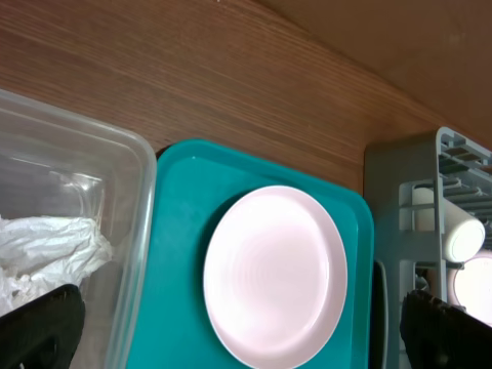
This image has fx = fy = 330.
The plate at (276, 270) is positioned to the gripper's right.
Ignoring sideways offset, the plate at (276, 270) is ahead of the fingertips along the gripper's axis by 218 millimeters.
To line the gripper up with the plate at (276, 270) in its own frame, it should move 36 millimeters to the right and 172 millimeters down.
